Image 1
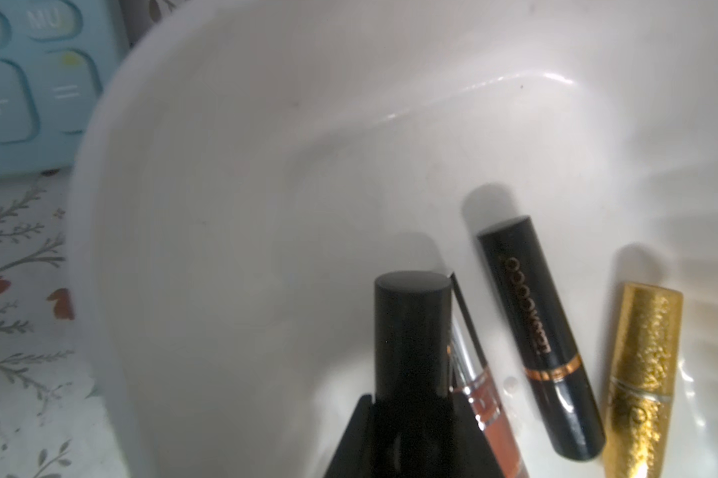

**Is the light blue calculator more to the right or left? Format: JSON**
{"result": "left"}

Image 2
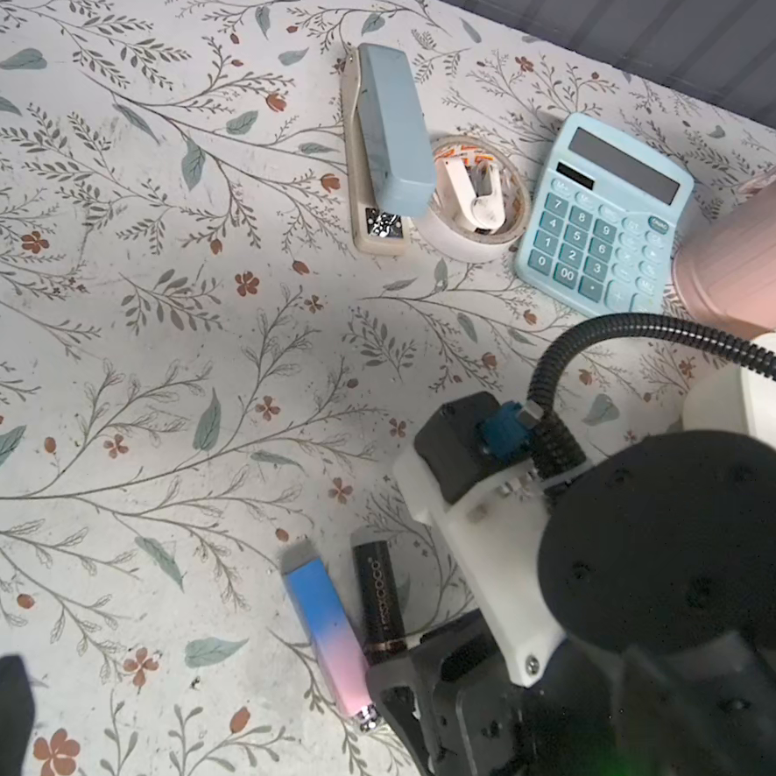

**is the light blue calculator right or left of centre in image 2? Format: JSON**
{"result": "right"}

